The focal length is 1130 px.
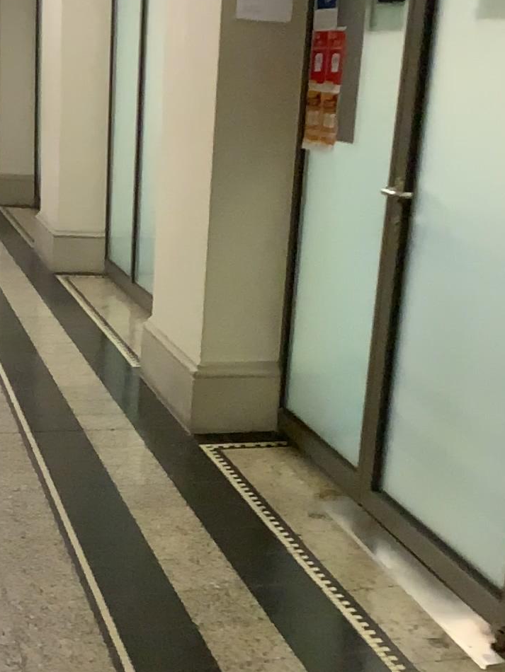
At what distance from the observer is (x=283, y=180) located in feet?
13.8

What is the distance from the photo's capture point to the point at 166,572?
3.07m

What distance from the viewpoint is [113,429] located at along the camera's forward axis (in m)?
4.24

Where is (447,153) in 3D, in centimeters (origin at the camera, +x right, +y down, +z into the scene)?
(56, -52, 328)

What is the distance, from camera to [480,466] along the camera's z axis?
3.03 m

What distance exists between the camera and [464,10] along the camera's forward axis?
10.4ft

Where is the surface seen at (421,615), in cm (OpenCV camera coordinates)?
(44, 73, 292)

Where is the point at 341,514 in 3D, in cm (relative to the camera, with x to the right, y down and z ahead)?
(28, 57, 356)

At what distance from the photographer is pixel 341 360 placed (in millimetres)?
4161

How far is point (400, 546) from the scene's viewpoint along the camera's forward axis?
333 centimetres

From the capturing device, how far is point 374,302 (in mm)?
3535

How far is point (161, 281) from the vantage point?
4.79 metres
